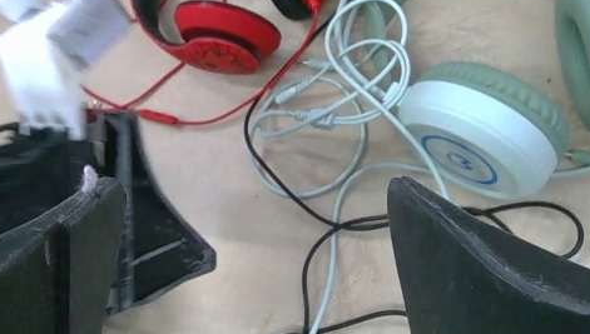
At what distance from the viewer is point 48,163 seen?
0.239 m

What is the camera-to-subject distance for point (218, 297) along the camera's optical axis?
419 mm

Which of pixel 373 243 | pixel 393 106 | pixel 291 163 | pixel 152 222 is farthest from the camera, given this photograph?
pixel 291 163

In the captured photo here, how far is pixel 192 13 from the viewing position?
39.8 centimetres

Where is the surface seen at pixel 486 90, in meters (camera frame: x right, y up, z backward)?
(0.107, 0.044, -0.311)

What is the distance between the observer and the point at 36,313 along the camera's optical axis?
0.299 feet

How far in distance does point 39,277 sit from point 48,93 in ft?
0.592

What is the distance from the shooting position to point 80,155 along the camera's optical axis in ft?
0.813

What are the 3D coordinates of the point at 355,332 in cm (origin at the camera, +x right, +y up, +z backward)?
(4.1, -11.5, -39.0)

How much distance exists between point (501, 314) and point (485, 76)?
255 mm

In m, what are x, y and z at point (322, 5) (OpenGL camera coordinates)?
(0.023, 0.140, -0.465)

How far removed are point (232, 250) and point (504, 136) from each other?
8.62 inches

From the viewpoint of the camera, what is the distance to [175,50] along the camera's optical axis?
16.82 inches

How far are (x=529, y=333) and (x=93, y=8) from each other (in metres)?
0.242

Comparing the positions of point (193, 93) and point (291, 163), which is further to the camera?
point (193, 93)

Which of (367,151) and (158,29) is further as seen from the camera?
(158,29)

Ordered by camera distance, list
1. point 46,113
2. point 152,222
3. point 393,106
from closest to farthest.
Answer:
point 46,113, point 152,222, point 393,106

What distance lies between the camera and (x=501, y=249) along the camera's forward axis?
96 mm

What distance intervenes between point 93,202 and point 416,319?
0.079 m

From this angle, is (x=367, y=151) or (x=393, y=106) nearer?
(x=393, y=106)

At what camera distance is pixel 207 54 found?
41.0 centimetres

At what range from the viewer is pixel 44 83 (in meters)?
0.247

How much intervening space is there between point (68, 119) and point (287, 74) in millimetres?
238
